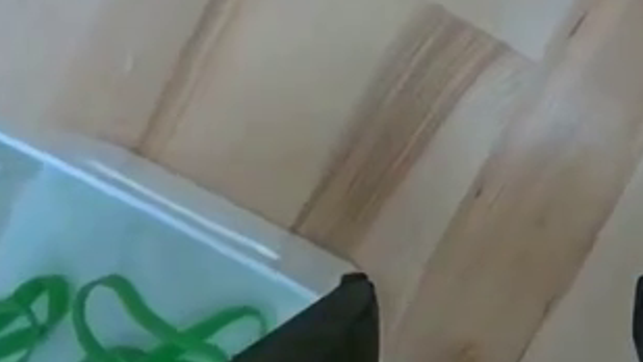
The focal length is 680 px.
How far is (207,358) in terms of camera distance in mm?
224

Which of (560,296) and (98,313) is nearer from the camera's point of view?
(560,296)

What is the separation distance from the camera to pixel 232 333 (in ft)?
0.733

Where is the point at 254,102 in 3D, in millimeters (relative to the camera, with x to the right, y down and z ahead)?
(-20, -25, 221)

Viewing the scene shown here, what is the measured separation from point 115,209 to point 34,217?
1.05 inches

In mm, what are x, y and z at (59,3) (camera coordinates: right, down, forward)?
(-81, -56, 231)

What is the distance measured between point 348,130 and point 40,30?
0.336 ft

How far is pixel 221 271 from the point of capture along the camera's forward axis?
22.3cm

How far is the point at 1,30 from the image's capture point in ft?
0.771

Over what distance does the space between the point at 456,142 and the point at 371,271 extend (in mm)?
50

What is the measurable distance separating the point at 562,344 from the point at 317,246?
0.085 m

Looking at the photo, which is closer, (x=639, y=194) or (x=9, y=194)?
(x=639, y=194)

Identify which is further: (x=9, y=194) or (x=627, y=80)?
(x=9, y=194)

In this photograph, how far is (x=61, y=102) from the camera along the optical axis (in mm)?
233

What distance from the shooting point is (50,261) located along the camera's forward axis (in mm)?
234

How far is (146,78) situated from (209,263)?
0.203 ft

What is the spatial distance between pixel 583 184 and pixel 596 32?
48 mm

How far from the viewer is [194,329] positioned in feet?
0.738

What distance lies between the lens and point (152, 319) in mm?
228

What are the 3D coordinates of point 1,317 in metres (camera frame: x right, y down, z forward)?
(-0.100, 0.044, 0.237)

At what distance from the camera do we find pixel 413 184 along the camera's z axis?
0.214m
